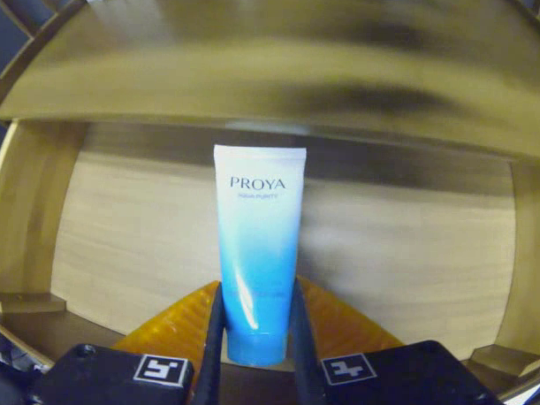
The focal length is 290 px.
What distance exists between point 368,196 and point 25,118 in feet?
1.007

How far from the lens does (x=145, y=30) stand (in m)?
0.162

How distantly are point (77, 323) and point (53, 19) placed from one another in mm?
376

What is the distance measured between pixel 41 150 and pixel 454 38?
38.4 centimetres

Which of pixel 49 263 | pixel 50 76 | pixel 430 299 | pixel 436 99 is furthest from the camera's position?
pixel 49 263

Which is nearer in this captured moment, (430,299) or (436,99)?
(436,99)

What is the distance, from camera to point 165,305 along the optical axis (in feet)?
0.762

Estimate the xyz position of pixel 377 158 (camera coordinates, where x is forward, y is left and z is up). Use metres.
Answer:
(0.250, -0.101, 0.045)

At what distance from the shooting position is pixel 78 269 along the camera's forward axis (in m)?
0.246

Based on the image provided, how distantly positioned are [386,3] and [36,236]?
16.25 inches

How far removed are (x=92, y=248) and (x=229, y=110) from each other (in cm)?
23.1

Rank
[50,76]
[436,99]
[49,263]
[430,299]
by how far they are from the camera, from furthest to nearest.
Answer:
[49,263] > [430,299] > [50,76] > [436,99]

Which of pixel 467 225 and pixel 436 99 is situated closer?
pixel 436 99

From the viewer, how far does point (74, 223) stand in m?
0.260

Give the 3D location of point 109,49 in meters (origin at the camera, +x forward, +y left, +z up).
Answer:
(0.160, 0.124, 0.130)

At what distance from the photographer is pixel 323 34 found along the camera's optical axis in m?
0.143

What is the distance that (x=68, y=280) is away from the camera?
0.799 ft

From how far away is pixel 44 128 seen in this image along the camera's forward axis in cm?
20.8

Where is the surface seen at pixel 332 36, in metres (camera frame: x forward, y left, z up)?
(0.142, -0.040, 0.114)

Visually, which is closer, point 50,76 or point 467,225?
point 50,76

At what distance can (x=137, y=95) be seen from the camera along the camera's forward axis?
0.461 feet

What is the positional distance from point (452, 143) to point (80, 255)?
33.7 cm

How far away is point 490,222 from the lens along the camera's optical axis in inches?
8.71
